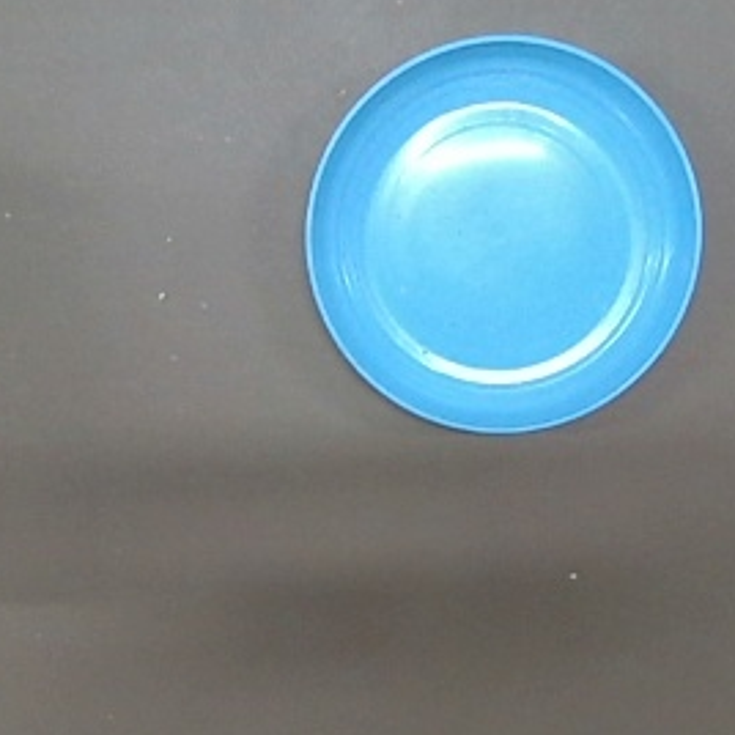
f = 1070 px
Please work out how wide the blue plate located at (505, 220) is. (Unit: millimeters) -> around 198 millimeters
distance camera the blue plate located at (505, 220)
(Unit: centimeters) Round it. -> around 55 centimeters
